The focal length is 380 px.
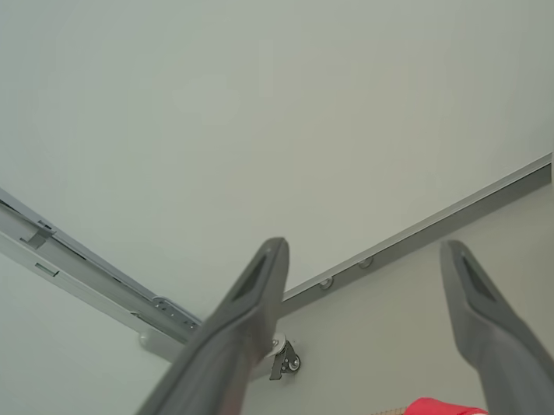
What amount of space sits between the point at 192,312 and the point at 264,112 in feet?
1.71

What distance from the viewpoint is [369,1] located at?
1.647 feet

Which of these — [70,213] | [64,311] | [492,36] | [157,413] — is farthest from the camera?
[70,213]

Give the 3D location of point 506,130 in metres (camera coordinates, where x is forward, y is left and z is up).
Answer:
(0.568, -0.372, 0.127)

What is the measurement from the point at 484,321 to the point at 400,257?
74.5 centimetres

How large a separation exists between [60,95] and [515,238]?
30.25 inches

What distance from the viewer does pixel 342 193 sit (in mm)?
680

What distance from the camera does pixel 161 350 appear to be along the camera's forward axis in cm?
77.8

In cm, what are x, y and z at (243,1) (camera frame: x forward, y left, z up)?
(52.6, 4.2, 27.5)

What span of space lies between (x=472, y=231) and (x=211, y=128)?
20.09 inches

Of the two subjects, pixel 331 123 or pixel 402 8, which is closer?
pixel 402 8

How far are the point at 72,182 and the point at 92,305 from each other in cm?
22.0

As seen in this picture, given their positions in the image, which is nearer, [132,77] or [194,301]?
[132,77]

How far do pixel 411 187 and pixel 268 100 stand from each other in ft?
0.95

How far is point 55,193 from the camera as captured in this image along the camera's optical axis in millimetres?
752

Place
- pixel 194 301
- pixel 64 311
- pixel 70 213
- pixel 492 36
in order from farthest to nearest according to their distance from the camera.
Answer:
pixel 194 301, pixel 70 213, pixel 64 311, pixel 492 36

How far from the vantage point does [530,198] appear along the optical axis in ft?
2.08

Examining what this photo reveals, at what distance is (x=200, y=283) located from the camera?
85.7 centimetres

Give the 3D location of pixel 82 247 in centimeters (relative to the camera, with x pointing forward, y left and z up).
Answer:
(82.2, 37.4, -8.0)

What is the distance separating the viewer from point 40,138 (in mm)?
685

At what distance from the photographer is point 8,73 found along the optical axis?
2.039ft

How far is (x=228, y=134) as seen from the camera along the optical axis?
644 millimetres

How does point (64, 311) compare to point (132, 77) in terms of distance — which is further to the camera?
point (64, 311)
